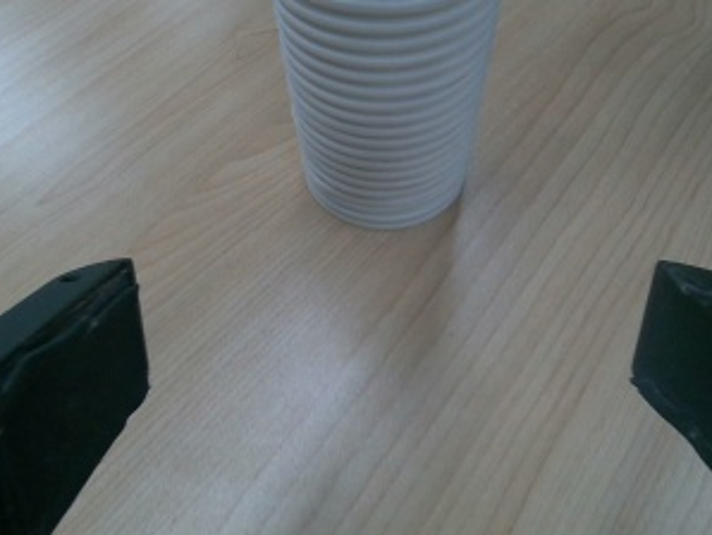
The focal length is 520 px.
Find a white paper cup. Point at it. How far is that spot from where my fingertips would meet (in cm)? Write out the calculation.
Where the fingertips would meet: at (404, 296), depth: about 11.2 cm
White paper cup: at (385, 58), depth: about 14.8 cm
Ahead = object depth - fingertip depth = 14.8 - 11.2 = 3.6 cm
Right of the fingertips: about -0.2 cm
Down from the fingertips: about -6.8 cm
Distance = sqrt(ahead^2 + right^2 + down^2) = sqrt(3.6^2 + (-0.2)^2 + (-6.8)^2) = 7.7 cm
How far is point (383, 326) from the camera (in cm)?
19.6
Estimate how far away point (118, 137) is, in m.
0.25
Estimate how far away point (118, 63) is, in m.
0.28
